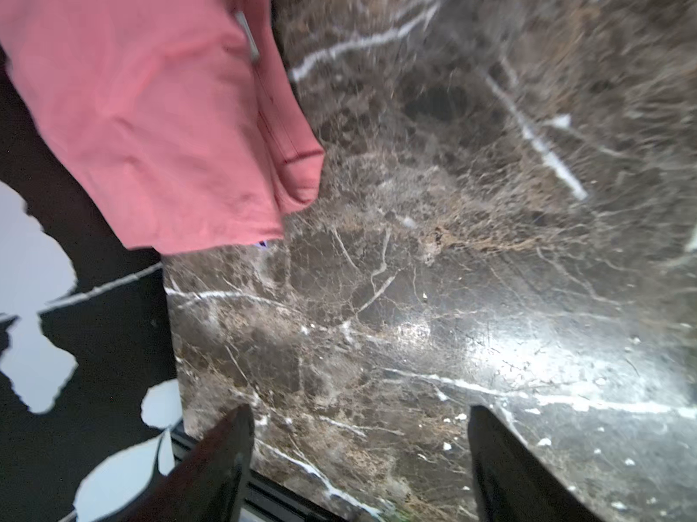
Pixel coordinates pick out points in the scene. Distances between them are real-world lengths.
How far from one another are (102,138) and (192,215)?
100 mm

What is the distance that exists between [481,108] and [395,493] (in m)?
0.30

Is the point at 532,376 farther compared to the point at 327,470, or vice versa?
the point at 327,470

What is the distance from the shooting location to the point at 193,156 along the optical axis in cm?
19.9

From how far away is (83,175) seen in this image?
246 millimetres

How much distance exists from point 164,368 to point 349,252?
1.029ft

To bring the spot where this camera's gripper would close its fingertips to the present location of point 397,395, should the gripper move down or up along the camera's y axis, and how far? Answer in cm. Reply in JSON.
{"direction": "down", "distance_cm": 5.5}

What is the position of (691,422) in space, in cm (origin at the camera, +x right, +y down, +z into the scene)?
(19.3, 8.5, 16.4)

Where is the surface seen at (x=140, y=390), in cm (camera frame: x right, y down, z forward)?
(-25.0, 14.7, 36.1)

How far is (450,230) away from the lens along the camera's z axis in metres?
0.19

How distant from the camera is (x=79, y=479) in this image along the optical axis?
1.044ft

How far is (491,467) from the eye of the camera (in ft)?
0.26

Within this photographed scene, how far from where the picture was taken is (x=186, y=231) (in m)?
0.24

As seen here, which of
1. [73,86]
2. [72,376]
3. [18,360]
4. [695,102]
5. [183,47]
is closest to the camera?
[695,102]

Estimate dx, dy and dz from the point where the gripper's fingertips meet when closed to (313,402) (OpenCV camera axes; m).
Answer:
(-0.035, 0.078, 0.187)

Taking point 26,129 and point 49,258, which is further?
point 49,258

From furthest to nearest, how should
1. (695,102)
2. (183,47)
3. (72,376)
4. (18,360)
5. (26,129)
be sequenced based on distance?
(72,376) > (18,360) > (26,129) > (183,47) > (695,102)

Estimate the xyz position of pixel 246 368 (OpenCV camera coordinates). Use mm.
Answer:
(-107, 105, 311)

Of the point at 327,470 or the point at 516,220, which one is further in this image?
the point at 327,470

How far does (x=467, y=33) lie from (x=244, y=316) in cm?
27.6

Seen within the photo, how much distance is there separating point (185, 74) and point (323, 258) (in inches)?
5.79

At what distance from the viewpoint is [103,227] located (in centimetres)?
29.8

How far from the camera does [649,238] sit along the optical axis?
15.2cm

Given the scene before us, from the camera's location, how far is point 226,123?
18.3 centimetres

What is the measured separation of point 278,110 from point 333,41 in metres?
0.06

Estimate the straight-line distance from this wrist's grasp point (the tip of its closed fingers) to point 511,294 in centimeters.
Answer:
14.0

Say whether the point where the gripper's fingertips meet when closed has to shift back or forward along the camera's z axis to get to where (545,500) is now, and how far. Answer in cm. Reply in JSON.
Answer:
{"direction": "back", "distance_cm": 3.7}
